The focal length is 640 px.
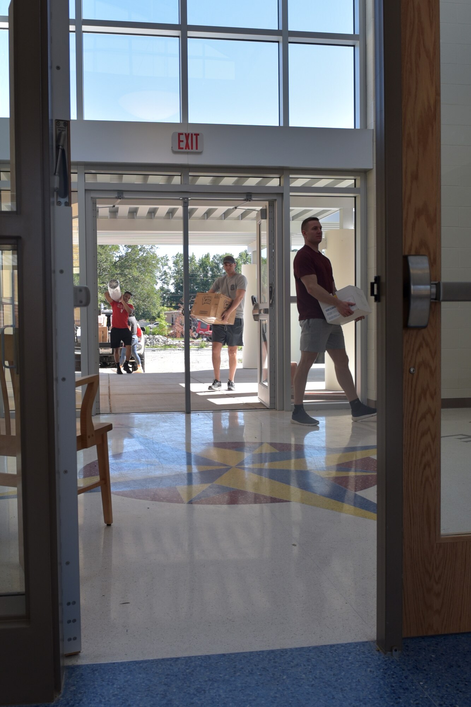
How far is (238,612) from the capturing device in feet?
6.29

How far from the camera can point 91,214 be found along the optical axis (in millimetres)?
5992

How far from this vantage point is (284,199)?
6.21m

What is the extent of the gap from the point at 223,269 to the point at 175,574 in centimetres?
556

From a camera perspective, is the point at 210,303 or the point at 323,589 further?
the point at 210,303

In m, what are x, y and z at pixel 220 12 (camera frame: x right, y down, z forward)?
(-0.14, -3.30, 6.21)

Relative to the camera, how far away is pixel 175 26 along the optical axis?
6.11 m

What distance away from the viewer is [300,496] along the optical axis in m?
3.17

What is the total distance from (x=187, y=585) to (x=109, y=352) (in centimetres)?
890

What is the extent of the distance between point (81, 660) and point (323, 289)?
3923 mm

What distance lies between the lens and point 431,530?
169 centimetres

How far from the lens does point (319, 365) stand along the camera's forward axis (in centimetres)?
649

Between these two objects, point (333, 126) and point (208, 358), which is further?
point (208, 358)

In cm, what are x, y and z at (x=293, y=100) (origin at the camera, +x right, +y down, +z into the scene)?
(57, -250, 633)

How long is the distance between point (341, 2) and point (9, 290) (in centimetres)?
620

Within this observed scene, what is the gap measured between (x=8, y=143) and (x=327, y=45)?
230 inches

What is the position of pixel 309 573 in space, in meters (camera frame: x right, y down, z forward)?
(0.26, 0.76, 2.20)

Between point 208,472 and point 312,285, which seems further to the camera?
point 312,285

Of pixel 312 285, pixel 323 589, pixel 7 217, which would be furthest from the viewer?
pixel 312 285

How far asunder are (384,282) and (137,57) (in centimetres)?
538

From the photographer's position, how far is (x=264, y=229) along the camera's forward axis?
6.47 metres

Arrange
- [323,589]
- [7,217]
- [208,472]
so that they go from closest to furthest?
[7,217]
[323,589]
[208,472]

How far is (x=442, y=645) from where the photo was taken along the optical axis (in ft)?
5.55
